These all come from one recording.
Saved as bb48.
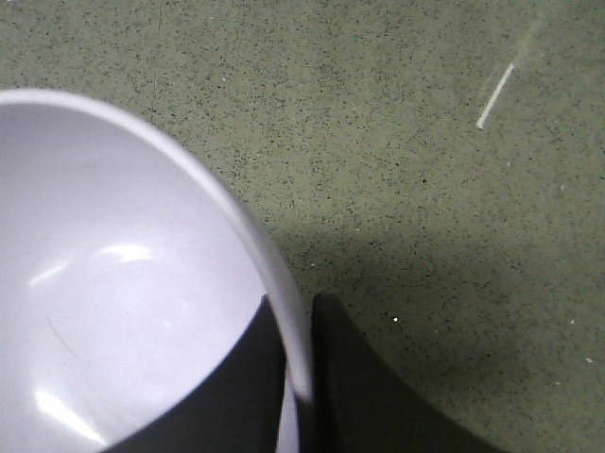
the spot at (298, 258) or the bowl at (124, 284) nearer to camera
The bowl at (124, 284).
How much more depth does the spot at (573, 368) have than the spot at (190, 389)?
189 mm.
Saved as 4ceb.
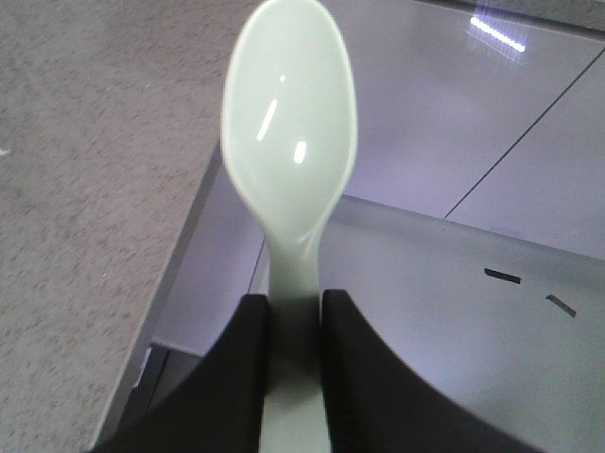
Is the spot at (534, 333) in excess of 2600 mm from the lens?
No.
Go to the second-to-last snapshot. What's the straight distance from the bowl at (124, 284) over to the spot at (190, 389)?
41 mm.
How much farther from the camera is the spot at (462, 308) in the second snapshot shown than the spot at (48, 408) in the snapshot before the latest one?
1082 mm.
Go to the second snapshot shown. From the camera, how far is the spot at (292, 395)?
115 mm.
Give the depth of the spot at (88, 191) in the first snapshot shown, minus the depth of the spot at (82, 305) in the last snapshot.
-233 mm.
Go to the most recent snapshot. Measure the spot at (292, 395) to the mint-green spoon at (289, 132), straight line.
64 mm.
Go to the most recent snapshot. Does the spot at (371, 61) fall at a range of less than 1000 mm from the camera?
Yes.
